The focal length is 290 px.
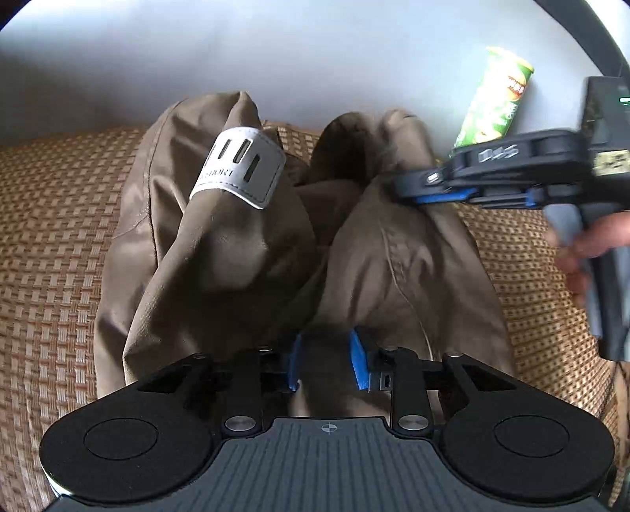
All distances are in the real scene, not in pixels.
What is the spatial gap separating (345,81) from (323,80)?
28 mm

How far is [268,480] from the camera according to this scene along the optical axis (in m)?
0.04

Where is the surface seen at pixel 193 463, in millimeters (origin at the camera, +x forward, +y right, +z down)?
(43, -24, 38)

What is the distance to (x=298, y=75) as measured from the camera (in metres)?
0.31

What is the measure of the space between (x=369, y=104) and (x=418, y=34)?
12.6cm

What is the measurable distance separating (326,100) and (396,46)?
0.396 feet

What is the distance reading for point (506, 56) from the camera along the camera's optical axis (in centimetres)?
26.9

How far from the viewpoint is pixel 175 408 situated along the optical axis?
0.06 meters

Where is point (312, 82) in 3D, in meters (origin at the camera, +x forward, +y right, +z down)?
(0.320, -0.009, -0.233)

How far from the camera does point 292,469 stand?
0.148 feet

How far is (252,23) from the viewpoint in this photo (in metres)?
0.25

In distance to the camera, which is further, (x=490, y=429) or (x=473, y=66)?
(x=473, y=66)

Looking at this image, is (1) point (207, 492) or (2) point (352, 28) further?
(2) point (352, 28)

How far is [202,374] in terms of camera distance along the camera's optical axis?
8.0 cm

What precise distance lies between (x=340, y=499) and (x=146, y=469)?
0.04 m

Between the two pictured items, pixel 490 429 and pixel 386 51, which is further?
pixel 386 51

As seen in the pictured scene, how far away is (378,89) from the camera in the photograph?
330mm

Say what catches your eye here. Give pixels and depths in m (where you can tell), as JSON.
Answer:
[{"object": "woven tan mat", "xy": [51, 221]}, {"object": "pale wall", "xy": [315, 51], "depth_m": 0.287}]
